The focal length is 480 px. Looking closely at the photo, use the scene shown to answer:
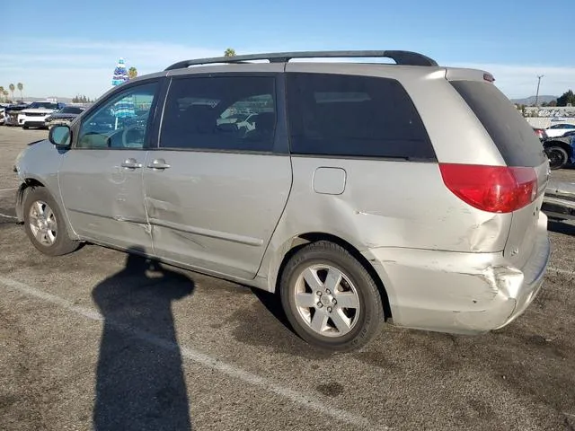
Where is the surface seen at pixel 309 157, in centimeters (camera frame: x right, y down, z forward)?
(14, -37, 305)

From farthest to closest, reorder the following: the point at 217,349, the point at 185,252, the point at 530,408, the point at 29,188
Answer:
the point at 29,188 > the point at 185,252 > the point at 217,349 > the point at 530,408

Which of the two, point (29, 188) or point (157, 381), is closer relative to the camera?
point (157, 381)

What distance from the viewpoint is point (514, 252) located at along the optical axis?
109 inches

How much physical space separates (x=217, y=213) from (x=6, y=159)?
12.5m

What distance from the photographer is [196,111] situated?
3.70 metres

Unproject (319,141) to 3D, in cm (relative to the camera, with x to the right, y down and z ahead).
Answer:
(20, -47, 306)

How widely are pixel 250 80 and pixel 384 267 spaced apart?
1658mm

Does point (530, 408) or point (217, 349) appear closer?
point (530, 408)

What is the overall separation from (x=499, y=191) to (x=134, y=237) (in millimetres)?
2891

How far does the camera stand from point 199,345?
325 centimetres

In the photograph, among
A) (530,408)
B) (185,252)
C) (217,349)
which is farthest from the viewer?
(185,252)

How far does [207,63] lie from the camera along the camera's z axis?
3.93m

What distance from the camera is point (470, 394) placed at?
2754mm

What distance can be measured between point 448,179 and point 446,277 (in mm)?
556

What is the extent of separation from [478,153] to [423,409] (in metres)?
1.42

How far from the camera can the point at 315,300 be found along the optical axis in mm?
3191

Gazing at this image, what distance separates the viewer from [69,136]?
4457 mm

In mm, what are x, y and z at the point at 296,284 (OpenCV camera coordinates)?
(57, 463, 3244)

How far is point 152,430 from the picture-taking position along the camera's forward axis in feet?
7.93

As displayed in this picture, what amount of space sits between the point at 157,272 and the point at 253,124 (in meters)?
1.94

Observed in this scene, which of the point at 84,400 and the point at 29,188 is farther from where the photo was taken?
the point at 29,188

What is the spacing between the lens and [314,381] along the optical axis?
113 inches
